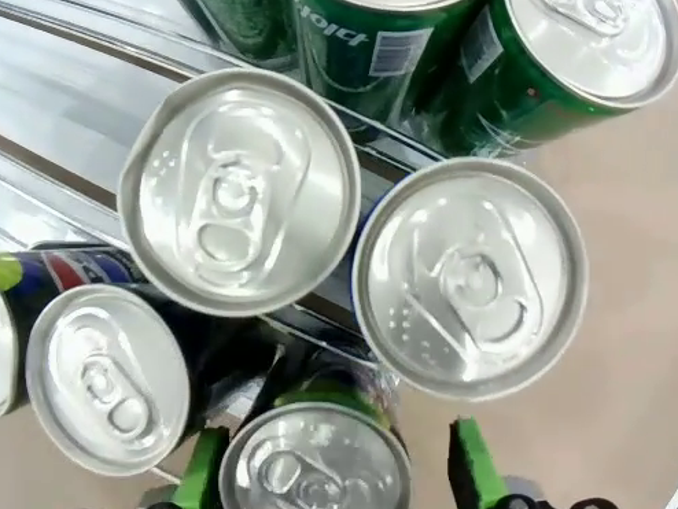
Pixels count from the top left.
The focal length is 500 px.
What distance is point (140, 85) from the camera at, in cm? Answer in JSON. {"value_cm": 23.3}
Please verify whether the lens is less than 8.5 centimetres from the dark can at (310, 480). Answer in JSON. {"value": false}
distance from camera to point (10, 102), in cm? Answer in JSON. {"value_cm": 23.3}
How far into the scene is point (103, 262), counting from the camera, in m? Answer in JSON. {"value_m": 0.166}
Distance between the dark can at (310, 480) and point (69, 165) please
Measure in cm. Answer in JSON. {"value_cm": 20.9}
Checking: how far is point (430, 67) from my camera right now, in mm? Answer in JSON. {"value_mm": 143}
